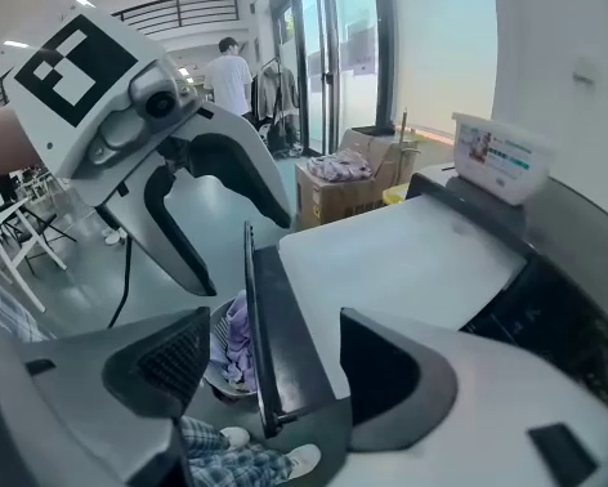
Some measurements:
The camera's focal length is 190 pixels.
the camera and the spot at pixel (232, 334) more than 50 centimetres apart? yes
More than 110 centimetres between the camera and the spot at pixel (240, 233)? yes
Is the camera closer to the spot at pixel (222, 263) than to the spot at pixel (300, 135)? yes
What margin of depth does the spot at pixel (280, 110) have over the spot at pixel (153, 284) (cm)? 139 centimetres
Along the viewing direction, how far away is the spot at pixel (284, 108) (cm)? 251 centimetres
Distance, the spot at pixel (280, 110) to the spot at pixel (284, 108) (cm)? 7 centimetres
